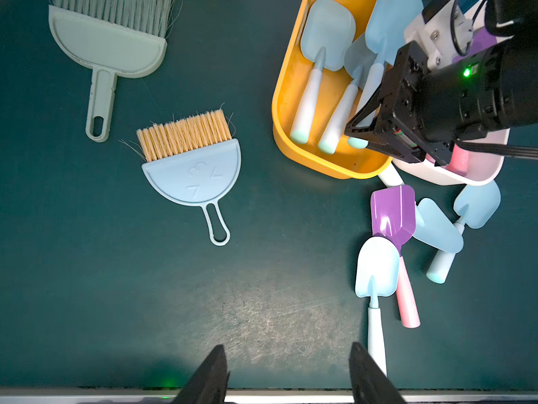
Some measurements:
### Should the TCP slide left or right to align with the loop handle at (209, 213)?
left

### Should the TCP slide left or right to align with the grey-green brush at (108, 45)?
left

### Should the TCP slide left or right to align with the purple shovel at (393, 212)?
right

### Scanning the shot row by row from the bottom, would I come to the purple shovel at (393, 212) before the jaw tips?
no

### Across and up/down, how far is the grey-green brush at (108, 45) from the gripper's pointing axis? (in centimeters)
21.1 to the left, 13.3 up

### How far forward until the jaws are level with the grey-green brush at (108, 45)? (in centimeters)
25.7

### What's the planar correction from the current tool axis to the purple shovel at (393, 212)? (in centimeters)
15.8 to the right, 6.5 down

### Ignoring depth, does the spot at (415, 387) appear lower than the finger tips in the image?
yes

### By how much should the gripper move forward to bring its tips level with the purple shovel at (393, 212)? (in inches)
9.5

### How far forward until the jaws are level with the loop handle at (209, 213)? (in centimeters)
20.4

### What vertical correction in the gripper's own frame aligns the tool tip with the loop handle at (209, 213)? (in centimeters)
4.8 down

